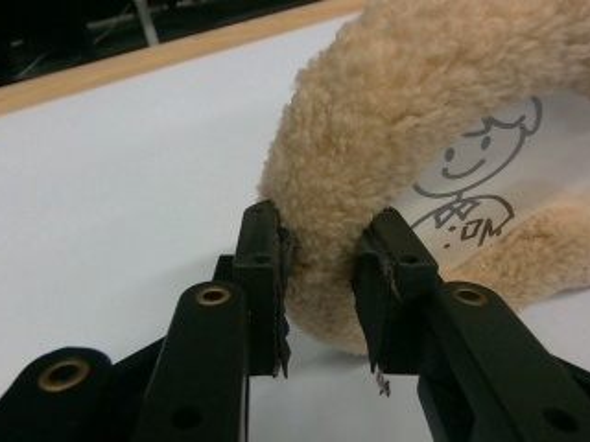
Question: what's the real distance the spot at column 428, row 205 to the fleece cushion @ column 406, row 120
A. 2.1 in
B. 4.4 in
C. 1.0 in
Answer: A.

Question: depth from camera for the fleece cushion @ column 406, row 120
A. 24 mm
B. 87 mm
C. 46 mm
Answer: B.

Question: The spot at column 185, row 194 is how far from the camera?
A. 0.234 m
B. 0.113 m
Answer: A.

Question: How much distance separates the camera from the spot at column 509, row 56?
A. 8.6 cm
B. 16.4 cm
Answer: A.

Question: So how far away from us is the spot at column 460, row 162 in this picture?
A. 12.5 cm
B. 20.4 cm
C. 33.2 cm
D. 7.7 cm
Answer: A.

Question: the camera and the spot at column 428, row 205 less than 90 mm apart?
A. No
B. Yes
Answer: A.

